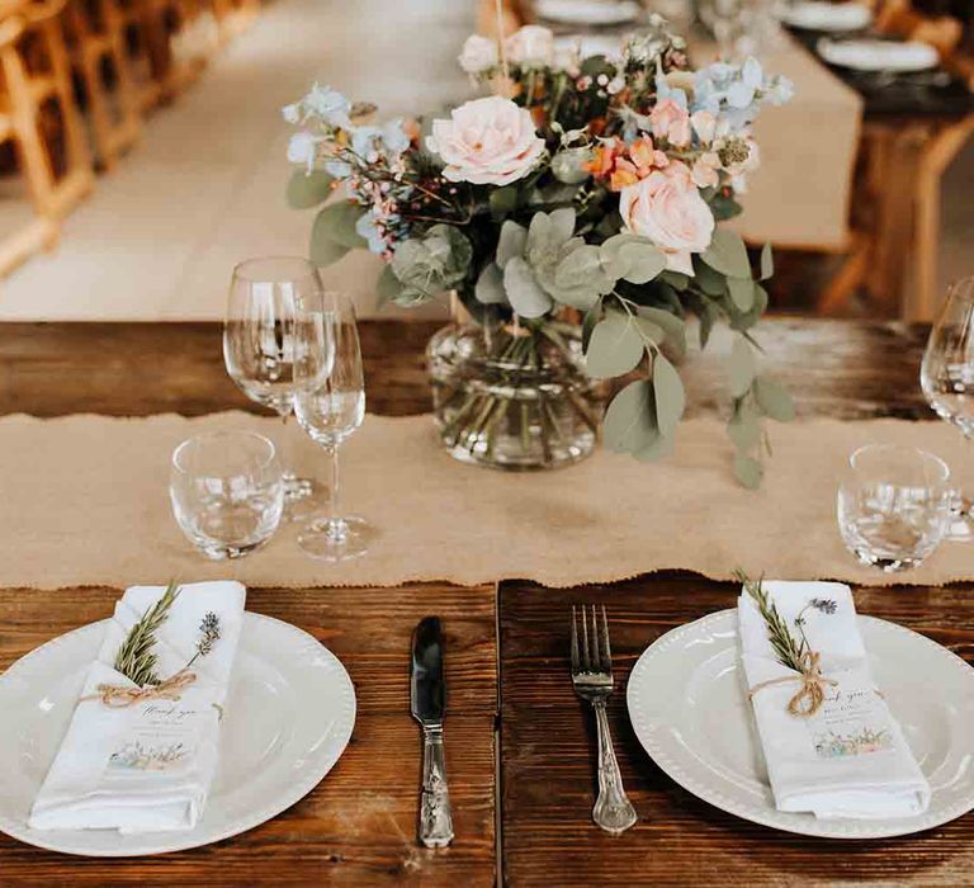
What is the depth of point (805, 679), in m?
0.905
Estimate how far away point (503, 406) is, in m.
1.289
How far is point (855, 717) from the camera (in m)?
0.865
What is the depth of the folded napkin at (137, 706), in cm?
84.2
